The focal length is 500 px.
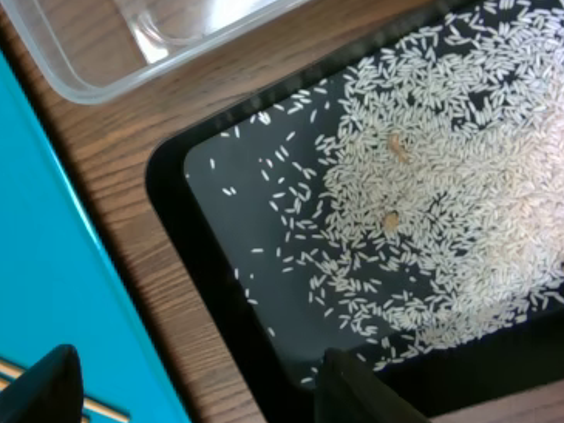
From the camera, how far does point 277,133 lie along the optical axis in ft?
0.915

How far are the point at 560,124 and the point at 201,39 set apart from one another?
0.611 feet

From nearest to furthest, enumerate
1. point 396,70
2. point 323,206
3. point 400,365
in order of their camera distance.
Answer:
1. point 396,70
2. point 323,206
3. point 400,365

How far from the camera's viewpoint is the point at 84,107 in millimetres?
283

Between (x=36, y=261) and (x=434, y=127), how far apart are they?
0.252m

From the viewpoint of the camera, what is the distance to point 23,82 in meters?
0.280

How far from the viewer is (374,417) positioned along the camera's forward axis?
0.070m

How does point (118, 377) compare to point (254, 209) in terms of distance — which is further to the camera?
point (118, 377)

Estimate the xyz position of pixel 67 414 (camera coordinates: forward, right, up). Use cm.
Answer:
(8.3, -3.7, -3.5)

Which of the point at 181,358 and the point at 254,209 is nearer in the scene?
the point at 254,209

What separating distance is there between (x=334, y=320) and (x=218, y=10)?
0.617ft

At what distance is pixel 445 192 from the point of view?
282 millimetres

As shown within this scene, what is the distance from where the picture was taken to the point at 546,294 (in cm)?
29.3

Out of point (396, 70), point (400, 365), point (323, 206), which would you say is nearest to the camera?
point (396, 70)

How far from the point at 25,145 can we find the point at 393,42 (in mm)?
220

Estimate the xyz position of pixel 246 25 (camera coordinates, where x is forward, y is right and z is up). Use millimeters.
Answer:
(266, -20, 100)

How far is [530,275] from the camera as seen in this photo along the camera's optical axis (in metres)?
0.291

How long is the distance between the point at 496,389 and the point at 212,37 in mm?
241

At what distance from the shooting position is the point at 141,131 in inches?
11.23

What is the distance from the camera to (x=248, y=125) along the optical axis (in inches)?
10.96

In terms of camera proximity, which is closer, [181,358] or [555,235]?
[555,235]

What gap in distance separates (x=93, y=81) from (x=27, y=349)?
189 millimetres

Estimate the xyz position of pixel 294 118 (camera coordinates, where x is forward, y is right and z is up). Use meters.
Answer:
(0.276, 0.006, 0.051)
